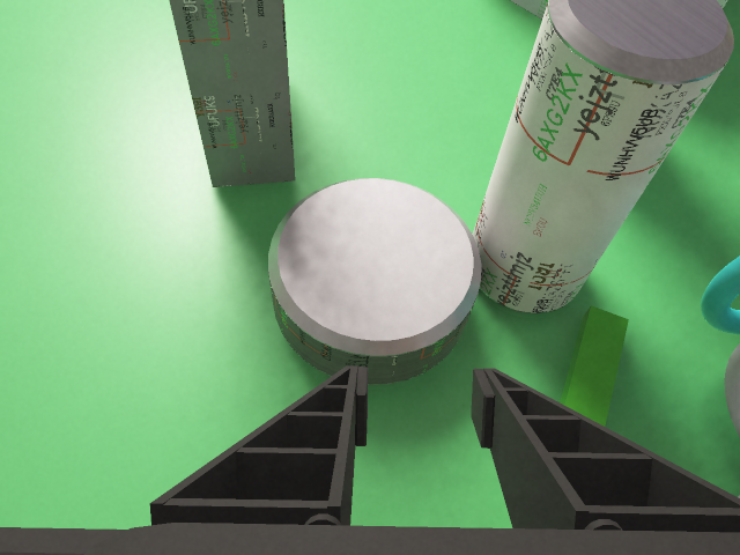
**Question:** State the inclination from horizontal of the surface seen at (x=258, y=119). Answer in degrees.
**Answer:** 90°

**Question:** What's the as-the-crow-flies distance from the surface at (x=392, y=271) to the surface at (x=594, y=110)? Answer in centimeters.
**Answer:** 9.6 cm

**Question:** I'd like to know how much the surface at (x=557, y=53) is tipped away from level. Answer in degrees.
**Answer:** 90°

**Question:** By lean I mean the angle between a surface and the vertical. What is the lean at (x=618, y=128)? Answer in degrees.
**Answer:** 0°

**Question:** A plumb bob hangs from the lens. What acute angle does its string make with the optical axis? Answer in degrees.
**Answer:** 33°

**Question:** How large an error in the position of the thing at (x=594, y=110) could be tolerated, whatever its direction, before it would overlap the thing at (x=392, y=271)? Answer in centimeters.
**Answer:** 0.3 cm

